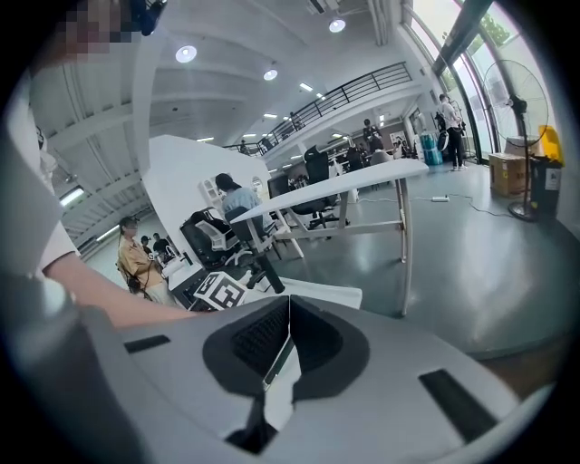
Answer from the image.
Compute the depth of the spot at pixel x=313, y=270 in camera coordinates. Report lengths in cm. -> 125
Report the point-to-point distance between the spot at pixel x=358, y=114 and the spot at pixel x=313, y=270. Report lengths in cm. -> 563
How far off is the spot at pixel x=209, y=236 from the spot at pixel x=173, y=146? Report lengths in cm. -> 307
